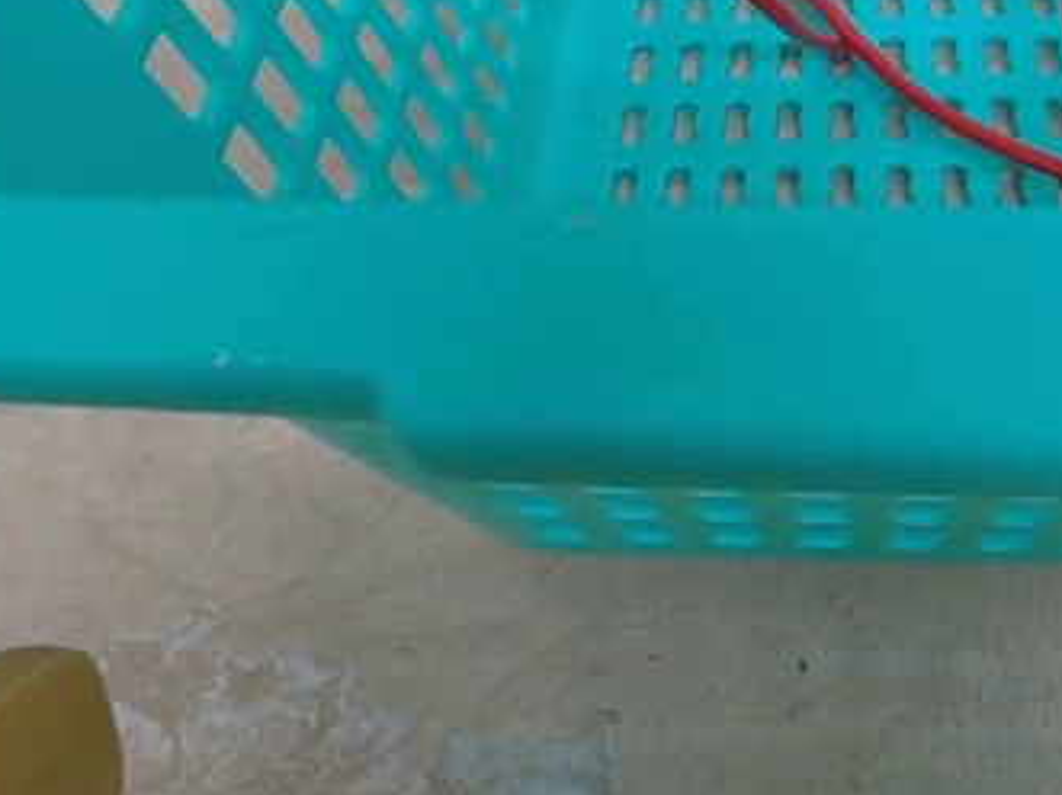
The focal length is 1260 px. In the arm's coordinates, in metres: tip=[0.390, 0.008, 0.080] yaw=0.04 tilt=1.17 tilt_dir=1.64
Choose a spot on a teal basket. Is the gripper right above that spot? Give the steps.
Teal basket: pixel (171, 62)
Going straight down, the gripper lands at: (722, 688)
Error right in the picture: about -0.055 m
Error up in the picture: about 0.060 m
Picture right, in the arm's axes = (cos(yaw), sin(yaw)) = (cos(0.04), sin(0.04)) = (0.999, 0.040)
Picture up, in the arm's axes = (-sin(yaw), cos(yaw)) = (-0.040, 0.999)
Move = error right * picture right + error up * picture up = -0.055 * (0.999, 0.040) + 0.060 * (-0.040, 0.999) = (-0.057, 0.058) m
Goal = tip + move = (0.390, 0.008) + (-0.057, 0.058) = (0.333, 0.066) m
Distance to move = sqrt((-0.057)^2 + 0.058^2) = 0.081 m
Lined up (within 0.02 m)? 0.081 >= 0.02, so no
